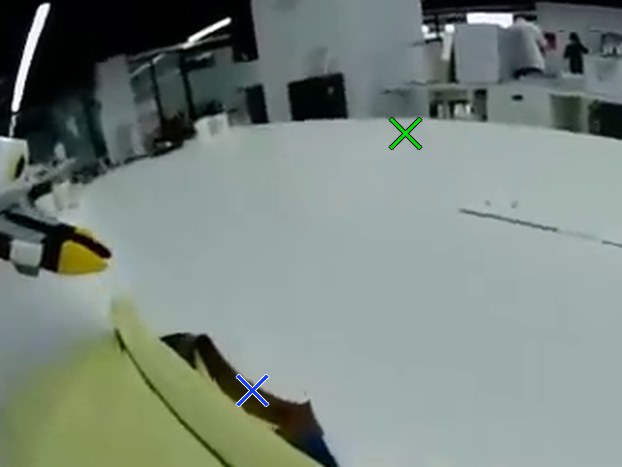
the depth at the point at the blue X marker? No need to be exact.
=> approx. 25 cm
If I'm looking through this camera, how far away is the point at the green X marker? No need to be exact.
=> approx. 94 cm
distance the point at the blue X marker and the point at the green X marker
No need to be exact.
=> approx. 82 cm
